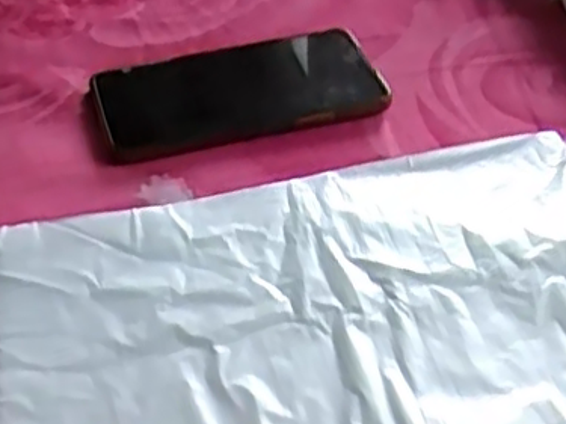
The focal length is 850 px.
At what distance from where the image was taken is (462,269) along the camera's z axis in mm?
404

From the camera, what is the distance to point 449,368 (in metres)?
0.365

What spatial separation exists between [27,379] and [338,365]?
0.134 metres

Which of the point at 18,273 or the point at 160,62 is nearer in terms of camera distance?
the point at 18,273

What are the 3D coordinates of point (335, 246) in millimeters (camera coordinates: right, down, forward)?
(25, 17, 410)

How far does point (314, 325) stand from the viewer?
382mm

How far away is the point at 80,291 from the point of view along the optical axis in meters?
0.387

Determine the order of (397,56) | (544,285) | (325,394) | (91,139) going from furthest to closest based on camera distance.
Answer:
1. (397,56)
2. (91,139)
3. (544,285)
4. (325,394)

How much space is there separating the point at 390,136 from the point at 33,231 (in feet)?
0.652

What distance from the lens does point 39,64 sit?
1.674 feet

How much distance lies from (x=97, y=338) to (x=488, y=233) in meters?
0.192

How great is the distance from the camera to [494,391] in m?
0.356

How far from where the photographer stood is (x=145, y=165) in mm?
455

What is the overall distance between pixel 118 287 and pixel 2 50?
20.9 centimetres

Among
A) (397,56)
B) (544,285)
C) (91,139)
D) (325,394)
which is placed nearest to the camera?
(325,394)

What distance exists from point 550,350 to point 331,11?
0.270 metres

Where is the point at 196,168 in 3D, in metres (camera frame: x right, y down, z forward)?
(-0.047, -0.024, 0.457)

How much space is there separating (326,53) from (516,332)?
209 millimetres

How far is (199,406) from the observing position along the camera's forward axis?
0.352 metres

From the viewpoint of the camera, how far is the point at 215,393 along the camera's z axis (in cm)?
35.7

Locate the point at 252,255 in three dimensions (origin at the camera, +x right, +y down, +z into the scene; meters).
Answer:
(-0.014, 0.021, 0.404)

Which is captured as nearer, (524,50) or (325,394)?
(325,394)

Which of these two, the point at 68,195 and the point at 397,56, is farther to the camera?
the point at 397,56
